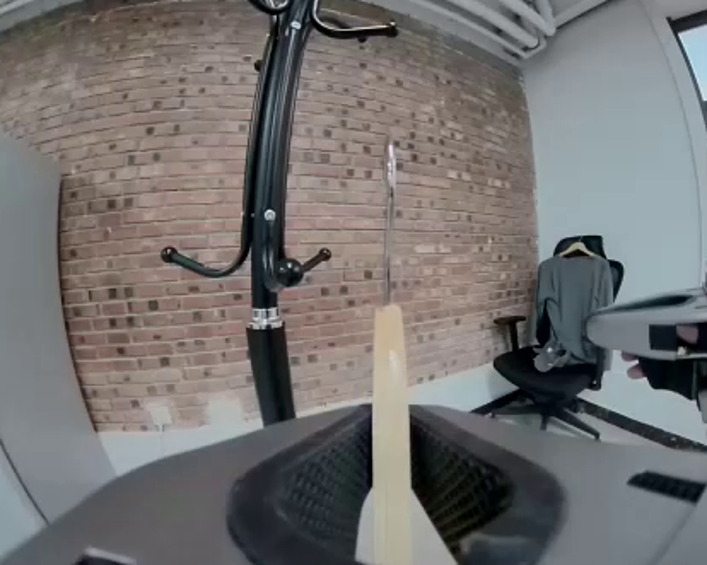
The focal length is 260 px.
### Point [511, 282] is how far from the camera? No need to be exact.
about 1.5 m

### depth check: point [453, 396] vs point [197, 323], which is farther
point [453, 396]

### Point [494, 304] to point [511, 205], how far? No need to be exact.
about 0.7 m

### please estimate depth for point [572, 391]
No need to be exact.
about 0.9 m

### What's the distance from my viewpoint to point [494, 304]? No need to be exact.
about 1.5 m

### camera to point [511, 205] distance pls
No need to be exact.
about 1.5 m

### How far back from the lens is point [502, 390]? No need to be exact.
about 1.6 m

